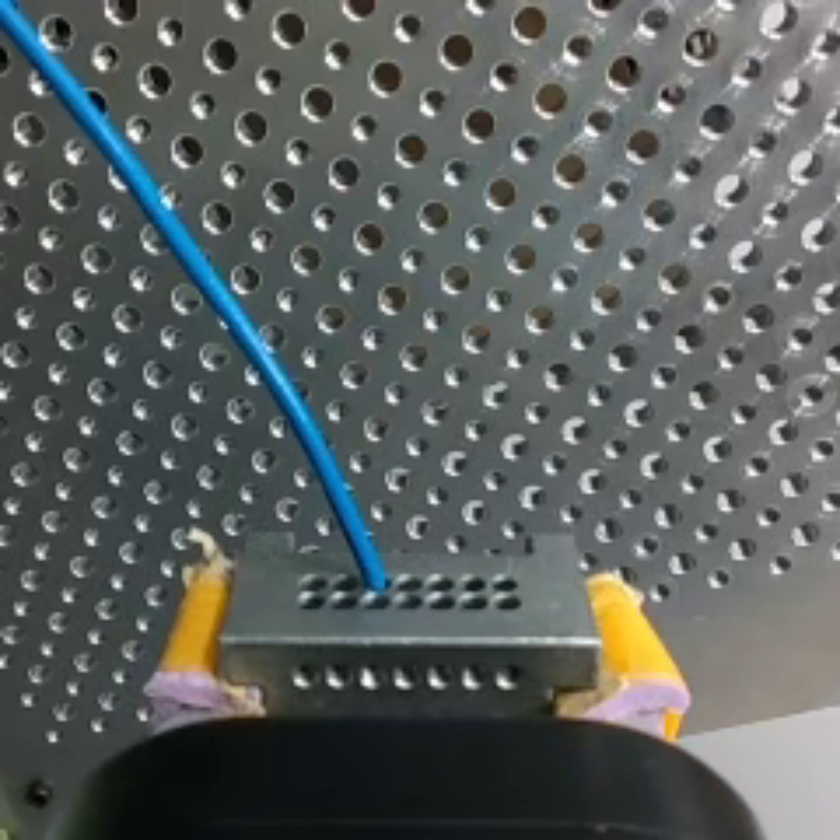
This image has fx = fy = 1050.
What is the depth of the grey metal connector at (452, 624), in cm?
11.3
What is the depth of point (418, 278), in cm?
31.3
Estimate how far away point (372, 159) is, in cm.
29.6
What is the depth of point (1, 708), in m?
0.41
